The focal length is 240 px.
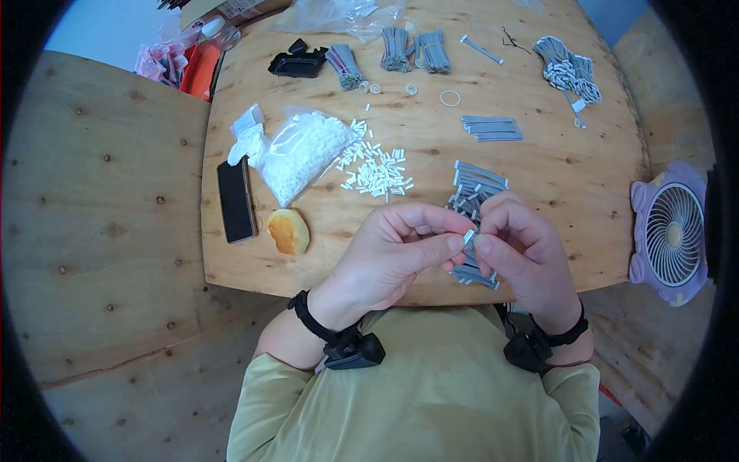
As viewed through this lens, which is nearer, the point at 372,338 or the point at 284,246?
the point at 372,338

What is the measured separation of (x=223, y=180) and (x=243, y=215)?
0.095m

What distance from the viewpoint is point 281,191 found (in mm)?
358

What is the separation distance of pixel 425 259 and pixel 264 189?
1.128 ft

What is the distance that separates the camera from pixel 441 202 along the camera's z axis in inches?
13.17

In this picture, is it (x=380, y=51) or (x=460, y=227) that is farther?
(x=380, y=51)

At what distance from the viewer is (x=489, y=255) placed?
15.4 centimetres

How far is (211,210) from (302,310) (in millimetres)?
360

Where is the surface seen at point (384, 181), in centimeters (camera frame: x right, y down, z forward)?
(3.5, -6.6, 35.2)

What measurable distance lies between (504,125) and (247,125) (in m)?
0.460

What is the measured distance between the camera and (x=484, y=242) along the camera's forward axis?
0.158 m

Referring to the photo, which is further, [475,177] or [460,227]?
[475,177]

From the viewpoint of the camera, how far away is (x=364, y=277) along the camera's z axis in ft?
0.559

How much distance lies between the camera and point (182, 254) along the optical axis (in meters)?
0.395

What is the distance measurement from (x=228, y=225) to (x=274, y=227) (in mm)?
135

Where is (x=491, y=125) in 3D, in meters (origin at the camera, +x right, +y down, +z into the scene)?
(0.206, -0.157, 0.308)

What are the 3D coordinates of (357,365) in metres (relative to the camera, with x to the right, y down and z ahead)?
(-0.004, 0.139, 0.206)

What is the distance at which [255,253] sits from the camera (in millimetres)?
409

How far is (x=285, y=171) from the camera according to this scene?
13.56 inches

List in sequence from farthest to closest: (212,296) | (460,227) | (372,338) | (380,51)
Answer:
1. (212,296)
2. (380,51)
3. (372,338)
4. (460,227)

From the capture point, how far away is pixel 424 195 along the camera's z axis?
1.122 feet

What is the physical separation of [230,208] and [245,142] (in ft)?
0.424

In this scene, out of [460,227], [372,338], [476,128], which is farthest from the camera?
[476,128]
